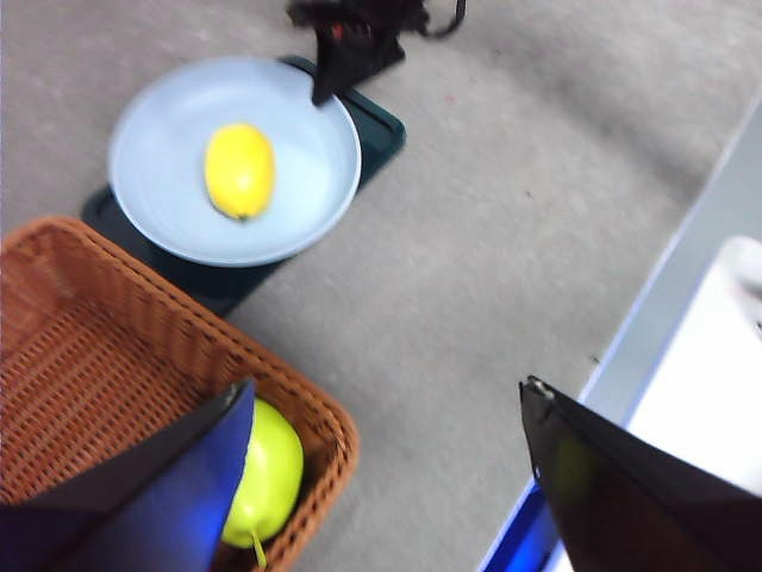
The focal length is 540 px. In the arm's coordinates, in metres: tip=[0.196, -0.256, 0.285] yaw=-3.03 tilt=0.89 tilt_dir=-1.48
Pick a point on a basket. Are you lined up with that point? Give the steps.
Basket: at (110, 354)
Going straight down, the gripper lands at: (382, 544)
Offset right in the picture ≈ -0.204 m
Offset up in the picture ≈ 0.128 m
Picture right, in the arm's axes = (cos(yaw), sin(yaw)) = (cos(-3.03), sin(-3.03)) = (-0.994, -0.111)
Picture up, in the arm's axes = (-sin(yaw), cos(yaw)) = (0.111, -0.994)
Move = offset right × picture right + offset up × picture up = -0.204 × (-0.994, -0.111) + 0.128 × (0.111, -0.994) = (0.217, -0.105) m
Target = tip + move = (0.196, -0.256) + (0.217, -0.105) = (0.413, -0.361) m
Length of the move = √(0.217² + (-0.105)²) = 0.241 m
Lined up (within 0.02 m)? 0.241 ≥ 0.02, so no
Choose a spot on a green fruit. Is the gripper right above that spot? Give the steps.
Green fruit: at (268, 487)
Going straight down, the gripper lands at: (382, 544)
Offset right in the picture ≈ -0.064 m
Offset up in the picture ≈ 0.020 m
Picture right, in the arm's axes = (cos(yaw), sin(yaw)) = (cos(-3.03), sin(-3.03)) = (-0.994, -0.111)
Picture up, in the arm's axes = (-sin(yaw), cos(yaw)) = (0.111, -0.994)
Move = offset right × picture right + offset up × picture up = -0.064 × (-0.994, -0.111) + 0.020 × (0.111, -0.994) = (0.066, -0.013) m
Target = tip + move = (0.196, -0.256) + (0.066, -0.013) = (0.262, -0.269) m
Length of the move = √(0.066² + (-0.013)²) = 0.067 m
Lined up (within 0.02 m)? 0.067 ≥ 0.02, so no
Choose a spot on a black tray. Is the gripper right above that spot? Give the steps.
Black tray: at (220, 288)
Going straight down, the gripper lands at: (382, 544)
Offset right in the picture ≈ -0.131 m
Offset up in the picture ≈ 0.185 m
Picture right, in the arm's axes = (cos(yaw), sin(yaw)) = (cos(-3.03), sin(-3.03)) = (-0.994, -0.111)
Picture up, in the arm's axes = (-sin(yaw), cos(yaw)) = (0.111, -0.994)
Move = offset right × picture right + offset up × picture up = -0.131 × (-0.994, -0.111) + 0.185 × (0.111, -0.994) = (0.151, -0.169) m
Target = tip + move = (0.196, -0.256) + (0.151, -0.169) = (0.347, -0.425) m
Length of the move = √(0.151² + (-0.169)²) = 0.227 m
Lined up (within 0.02 m)? 0.227 ≥ 0.02, so no
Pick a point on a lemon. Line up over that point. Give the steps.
Lemon: at (239, 166)
Going straight down, the gripper lands at: (382, 544)
Offset right in the picture ≈ -0.116 m
Offset up in the picture ≈ 0.269 m
Picture right, in the arm's axes = (cos(yaw), sin(yaw)) = (cos(-3.03), sin(-3.03)) = (-0.994, -0.111)
Picture up, in the arm's axes = (-sin(yaw), cos(yaw)) = (0.111, -0.994)
Move = offset right × picture right + offset up × picture up = -0.116 × (-0.994, -0.111) + 0.269 × (0.111, -0.994) = (0.145, -0.255) m
Target = tip + move = (0.196, -0.256) + (0.145, -0.255) = (0.341, -0.511) m
Length of the move = √(0.145² + (-0.255)²) = 0.293 m
Lined up before moving (within 0.02 m)? 0.293 ≥ 0.02, so no
